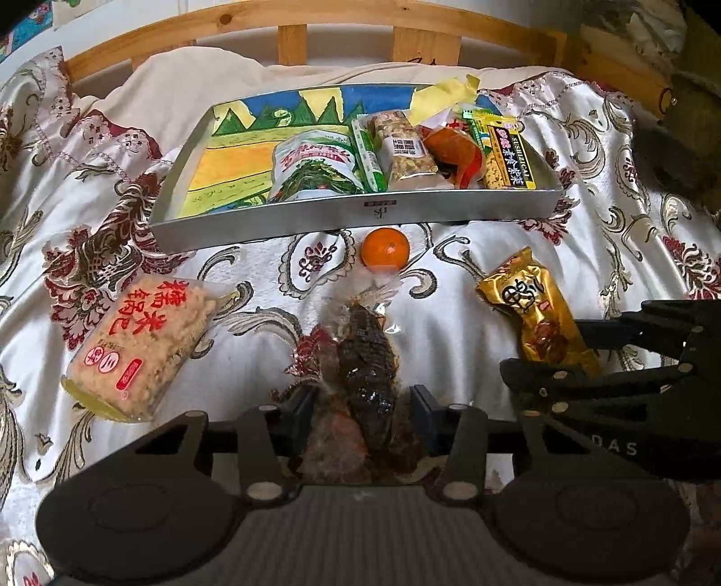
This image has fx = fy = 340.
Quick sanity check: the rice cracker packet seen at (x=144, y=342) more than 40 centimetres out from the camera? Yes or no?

No

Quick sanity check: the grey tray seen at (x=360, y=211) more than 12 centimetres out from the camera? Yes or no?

Yes

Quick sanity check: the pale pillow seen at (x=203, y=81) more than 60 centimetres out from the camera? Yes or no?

No

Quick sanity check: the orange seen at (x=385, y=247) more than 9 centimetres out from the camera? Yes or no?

Yes

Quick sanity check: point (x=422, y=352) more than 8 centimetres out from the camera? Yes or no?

Yes

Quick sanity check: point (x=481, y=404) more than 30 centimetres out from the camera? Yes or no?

No

